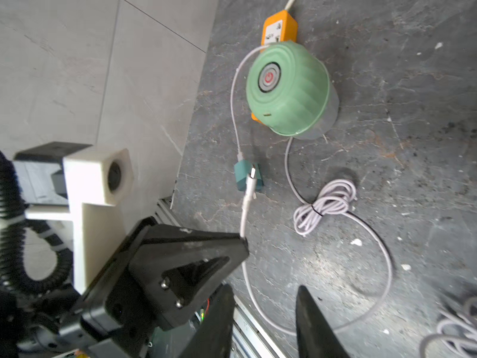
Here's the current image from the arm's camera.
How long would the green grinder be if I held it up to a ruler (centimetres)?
11.9cm.

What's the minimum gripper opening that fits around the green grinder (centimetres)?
8.4cm.

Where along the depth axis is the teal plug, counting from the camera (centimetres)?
33.5cm.

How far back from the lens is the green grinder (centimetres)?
19.1cm.

